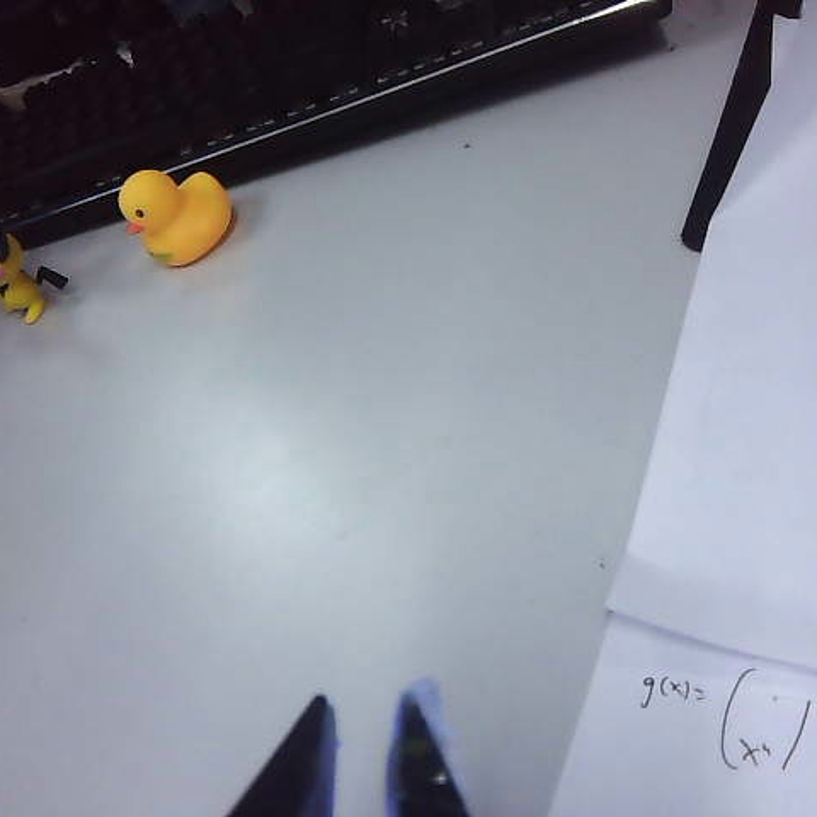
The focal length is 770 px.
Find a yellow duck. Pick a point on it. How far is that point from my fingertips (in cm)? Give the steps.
Where the fingertips would meet: pixel (362, 707), depth: about 9.6 cm
Yellow duck: pixel (179, 211), depth: about 36.2 cm
Forward = object depth - fingertip depth = 36.2 - 9.6 = 26.6 cm
Right of the fingertips: about -11.0 cm
Down from the fingertips: about -12.8 cm
Distance = sqrt(forward^2 + right^2 + down^2) = sqrt(26.6^2 + (-11.0)^2 + (-12.8)^2) = 31.5 cm
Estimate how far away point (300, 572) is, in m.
0.232
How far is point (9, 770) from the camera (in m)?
0.221
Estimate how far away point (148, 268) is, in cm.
38.8
